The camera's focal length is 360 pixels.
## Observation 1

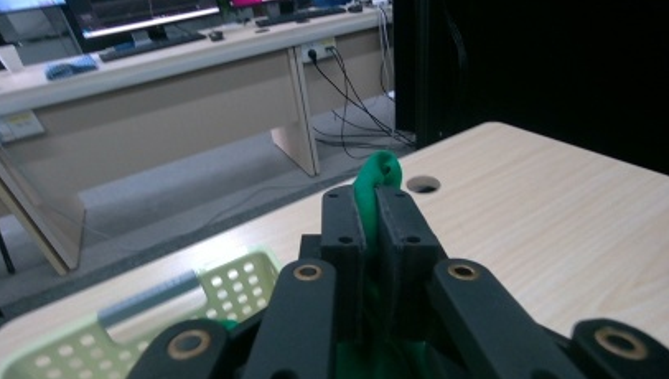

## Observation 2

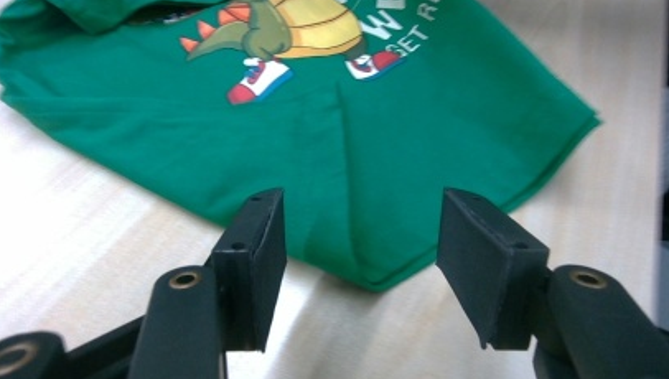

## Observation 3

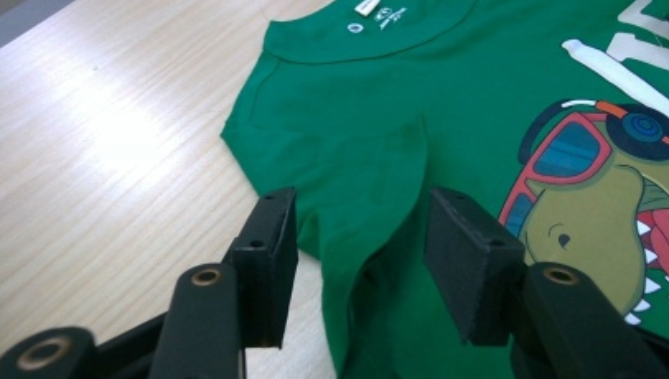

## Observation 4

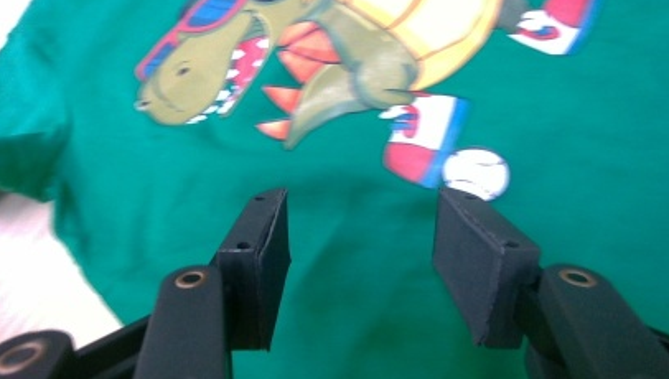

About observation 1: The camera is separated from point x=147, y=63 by 4 feet.
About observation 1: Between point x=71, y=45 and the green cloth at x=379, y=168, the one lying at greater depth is point x=71, y=45.
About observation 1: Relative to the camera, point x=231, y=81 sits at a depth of 5 feet.
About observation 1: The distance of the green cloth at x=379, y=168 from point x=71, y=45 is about 17 feet.
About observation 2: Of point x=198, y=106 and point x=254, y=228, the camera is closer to point x=254, y=228.
